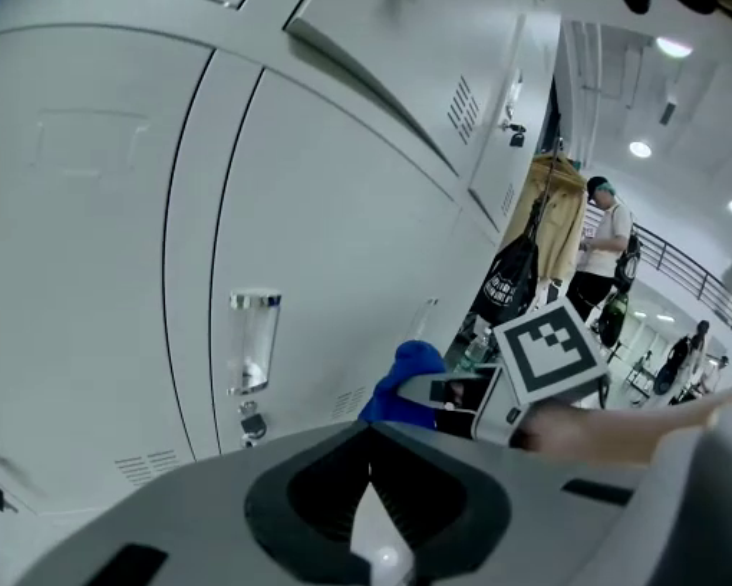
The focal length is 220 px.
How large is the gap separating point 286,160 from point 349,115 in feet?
0.212

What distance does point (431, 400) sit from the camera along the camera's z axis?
7.04 inches

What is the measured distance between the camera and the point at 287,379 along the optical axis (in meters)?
0.225

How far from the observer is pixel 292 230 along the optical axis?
16.3 cm

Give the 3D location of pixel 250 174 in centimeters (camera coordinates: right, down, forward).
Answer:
(-7.6, -8.0, 12.6)

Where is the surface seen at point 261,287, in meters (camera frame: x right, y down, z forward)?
(-0.084, -0.005, 0.165)

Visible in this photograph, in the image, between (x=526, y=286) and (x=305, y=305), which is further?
(x=526, y=286)

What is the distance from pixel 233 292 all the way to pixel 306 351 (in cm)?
10.7

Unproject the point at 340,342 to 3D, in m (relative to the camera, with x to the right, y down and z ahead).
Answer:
(-0.031, 0.061, 0.261)

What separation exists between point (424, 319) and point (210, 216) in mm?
356

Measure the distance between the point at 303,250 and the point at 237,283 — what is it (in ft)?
0.193

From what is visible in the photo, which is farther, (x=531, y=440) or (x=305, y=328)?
(x=305, y=328)

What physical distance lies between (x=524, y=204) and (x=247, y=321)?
1605 millimetres

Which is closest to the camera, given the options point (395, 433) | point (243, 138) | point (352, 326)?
point (395, 433)

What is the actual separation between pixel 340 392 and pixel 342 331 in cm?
12.4

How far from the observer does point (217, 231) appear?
127 mm

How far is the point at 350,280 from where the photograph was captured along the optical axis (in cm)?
22.8

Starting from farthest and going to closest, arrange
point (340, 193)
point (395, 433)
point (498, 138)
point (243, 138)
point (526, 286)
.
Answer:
point (526, 286) > point (498, 138) > point (340, 193) > point (243, 138) > point (395, 433)

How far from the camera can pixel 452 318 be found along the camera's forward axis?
0.501 meters

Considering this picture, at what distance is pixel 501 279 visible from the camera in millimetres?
977

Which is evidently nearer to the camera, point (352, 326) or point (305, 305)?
point (305, 305)

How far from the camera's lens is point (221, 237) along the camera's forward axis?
130 mm

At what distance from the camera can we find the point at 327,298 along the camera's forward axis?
0.217 m
